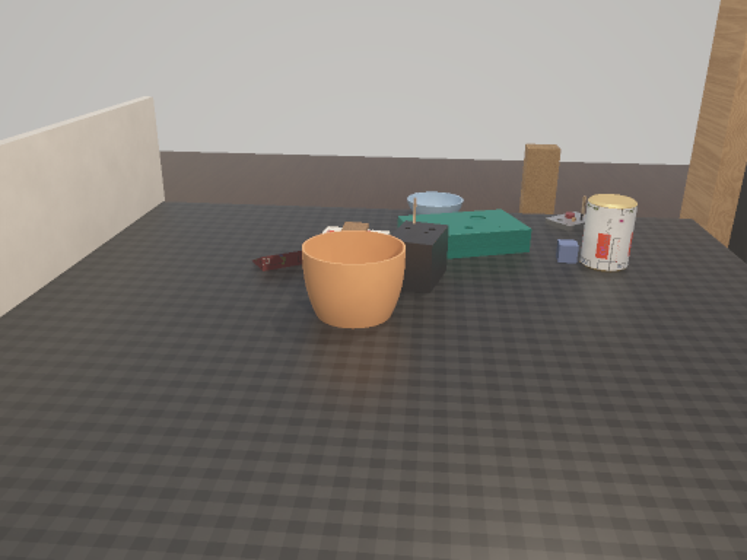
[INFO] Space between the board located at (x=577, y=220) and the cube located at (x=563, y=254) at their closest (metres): 0.142
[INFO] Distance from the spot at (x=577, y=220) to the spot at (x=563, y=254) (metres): 0.212
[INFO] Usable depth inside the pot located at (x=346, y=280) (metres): 0.090
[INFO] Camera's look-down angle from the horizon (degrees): 22
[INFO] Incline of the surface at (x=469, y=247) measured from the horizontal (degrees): 90
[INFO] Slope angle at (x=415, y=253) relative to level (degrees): 90
